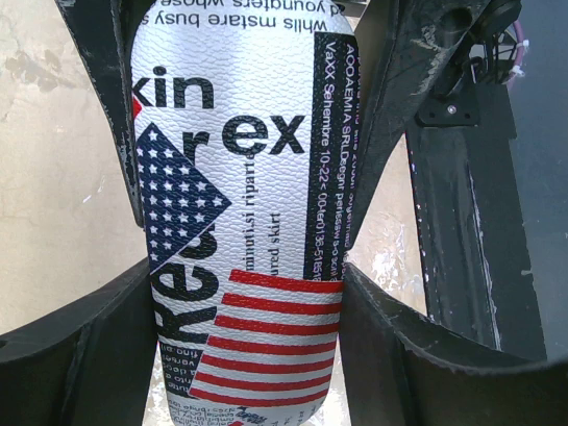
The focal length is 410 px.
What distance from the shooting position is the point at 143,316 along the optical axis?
0.384 ft

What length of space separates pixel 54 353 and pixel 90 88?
15.69 inches

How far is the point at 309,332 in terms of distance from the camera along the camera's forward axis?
13.3 centimetres

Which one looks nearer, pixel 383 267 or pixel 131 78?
pixel 131 78

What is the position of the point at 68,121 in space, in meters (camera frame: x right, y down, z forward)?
(-0.214, -0.091, 0.392)

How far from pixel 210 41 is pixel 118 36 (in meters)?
0.025

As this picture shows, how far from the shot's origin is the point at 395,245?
0.408 m

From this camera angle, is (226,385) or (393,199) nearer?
(226,385)

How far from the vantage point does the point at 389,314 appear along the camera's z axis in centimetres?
9.5

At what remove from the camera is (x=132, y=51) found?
100 mm

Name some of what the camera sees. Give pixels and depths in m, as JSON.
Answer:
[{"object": "pouch", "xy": [246, 178], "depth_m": 0.105}]

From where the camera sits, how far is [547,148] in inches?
17.62

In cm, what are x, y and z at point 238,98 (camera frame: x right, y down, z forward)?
(-1.1, -2.8, 9.9)

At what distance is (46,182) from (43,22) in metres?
0.179

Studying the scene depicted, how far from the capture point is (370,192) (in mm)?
130

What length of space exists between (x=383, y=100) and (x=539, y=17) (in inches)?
20.34

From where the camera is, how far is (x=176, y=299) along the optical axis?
0.390ft
